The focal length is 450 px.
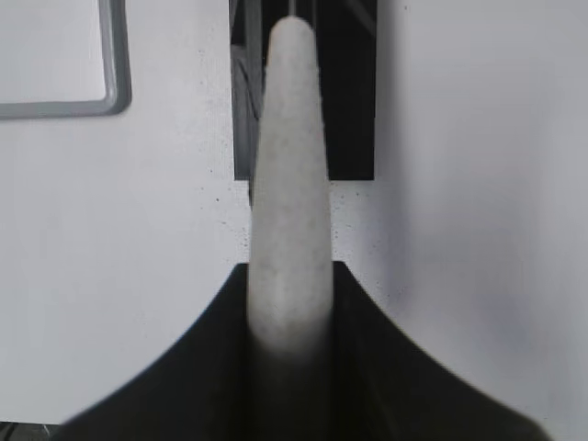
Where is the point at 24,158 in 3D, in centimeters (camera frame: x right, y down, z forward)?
(-15.7, -2.6, 26.3)

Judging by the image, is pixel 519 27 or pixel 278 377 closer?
pixel 278 377

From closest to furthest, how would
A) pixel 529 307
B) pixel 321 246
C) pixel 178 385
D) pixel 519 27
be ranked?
pixel 178 385 → pixel 321 246 → pixel 519 27 → pixel 529 307

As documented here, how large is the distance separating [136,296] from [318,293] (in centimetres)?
21.2

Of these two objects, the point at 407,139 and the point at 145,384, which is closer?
the point at 145,384

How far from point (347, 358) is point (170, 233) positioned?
204 millimetres

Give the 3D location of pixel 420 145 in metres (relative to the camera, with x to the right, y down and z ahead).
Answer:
(0.068, -0.032, 0.246)

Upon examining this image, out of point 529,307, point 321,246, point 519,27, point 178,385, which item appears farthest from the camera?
point 529,307

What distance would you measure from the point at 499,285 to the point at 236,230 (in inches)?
5.99

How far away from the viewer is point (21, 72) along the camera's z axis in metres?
0.252

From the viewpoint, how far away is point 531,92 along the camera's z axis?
238 millimetres

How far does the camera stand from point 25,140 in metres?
0.262

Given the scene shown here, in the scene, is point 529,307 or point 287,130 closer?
point 287,130

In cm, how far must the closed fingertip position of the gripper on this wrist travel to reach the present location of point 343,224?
13.9

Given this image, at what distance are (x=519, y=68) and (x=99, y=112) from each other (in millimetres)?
226

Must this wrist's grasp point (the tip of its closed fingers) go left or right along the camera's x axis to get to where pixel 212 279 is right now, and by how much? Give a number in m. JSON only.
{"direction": "left", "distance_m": 0.048}

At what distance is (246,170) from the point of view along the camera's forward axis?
25.3 centimetres

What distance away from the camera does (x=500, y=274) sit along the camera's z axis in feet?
0.835

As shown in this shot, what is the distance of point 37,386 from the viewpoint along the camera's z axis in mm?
286

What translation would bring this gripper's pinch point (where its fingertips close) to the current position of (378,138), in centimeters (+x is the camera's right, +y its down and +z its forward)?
(4.7, -6.1, 12.6)

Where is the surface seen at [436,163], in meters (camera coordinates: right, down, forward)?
(0.077, -0.022, 0.247)

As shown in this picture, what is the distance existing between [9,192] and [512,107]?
28.7cm

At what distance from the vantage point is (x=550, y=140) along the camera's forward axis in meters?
0.241

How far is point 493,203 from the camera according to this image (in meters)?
0.248

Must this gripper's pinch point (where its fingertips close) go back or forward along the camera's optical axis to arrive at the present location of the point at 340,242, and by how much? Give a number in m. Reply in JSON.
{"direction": "forward", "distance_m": 0.137}

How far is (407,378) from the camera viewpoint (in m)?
0.069

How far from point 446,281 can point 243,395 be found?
0.197 m
